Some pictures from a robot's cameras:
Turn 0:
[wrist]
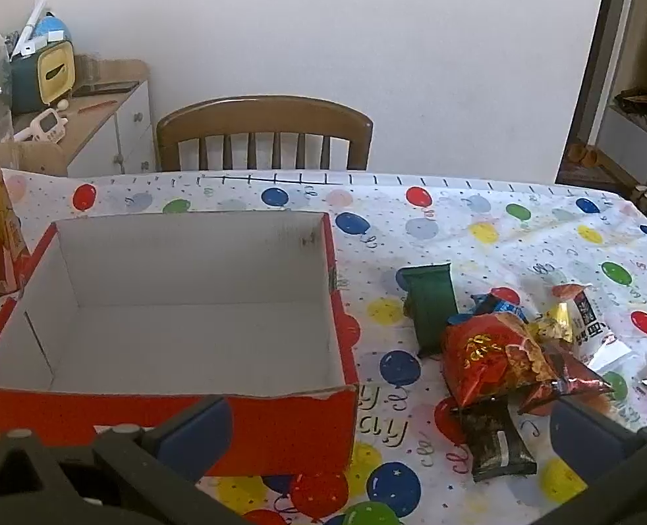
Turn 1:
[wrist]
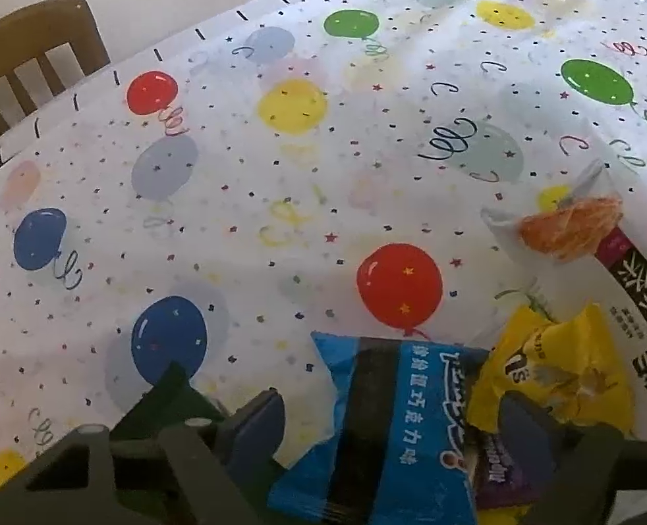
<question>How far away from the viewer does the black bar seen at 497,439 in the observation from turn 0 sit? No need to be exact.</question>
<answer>Close to 34 cm.</answer>
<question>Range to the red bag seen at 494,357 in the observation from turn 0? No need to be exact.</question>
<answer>Close to 36 cm.</answer>
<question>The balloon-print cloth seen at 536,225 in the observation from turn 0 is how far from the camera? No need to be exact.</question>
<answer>It's 66 cm away.</answer>
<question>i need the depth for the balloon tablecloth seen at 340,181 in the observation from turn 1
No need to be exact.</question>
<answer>I'd say 25 cm.</answer>
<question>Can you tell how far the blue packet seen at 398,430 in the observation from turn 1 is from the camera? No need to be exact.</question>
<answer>Estimated at 14 cm.</answer>
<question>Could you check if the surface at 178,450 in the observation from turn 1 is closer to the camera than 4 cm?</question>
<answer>Nope</answer>
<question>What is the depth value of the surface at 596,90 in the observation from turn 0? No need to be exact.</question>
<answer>Maybe 268 cm.</answer>
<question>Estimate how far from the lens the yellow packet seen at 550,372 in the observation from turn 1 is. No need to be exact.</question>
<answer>Approximately 14 cm.</answer>
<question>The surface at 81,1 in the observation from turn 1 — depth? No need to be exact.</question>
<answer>I'd estimate 49 cm.</answer>
